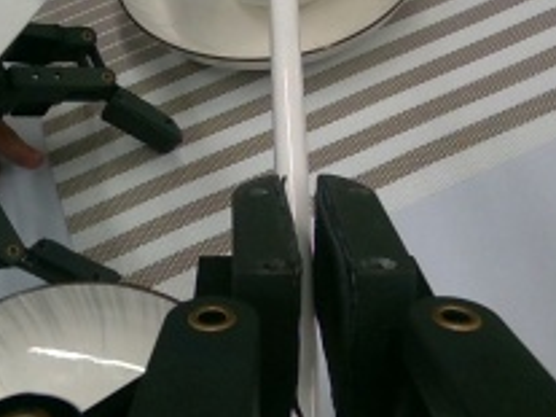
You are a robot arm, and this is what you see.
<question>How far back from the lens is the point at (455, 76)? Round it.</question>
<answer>12 in from the camera.</answer>
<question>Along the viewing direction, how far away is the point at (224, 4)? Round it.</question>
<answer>Close to 14 in.</answer>
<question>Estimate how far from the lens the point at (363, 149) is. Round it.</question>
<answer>Estimated at 11 in.</answer>
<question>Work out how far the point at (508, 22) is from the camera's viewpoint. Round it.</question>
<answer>It's 13 in away.</answer>
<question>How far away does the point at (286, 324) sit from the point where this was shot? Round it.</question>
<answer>It's 3 in away.</answer>
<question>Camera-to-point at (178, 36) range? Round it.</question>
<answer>It's roughly 13 in from the lens.</answer>
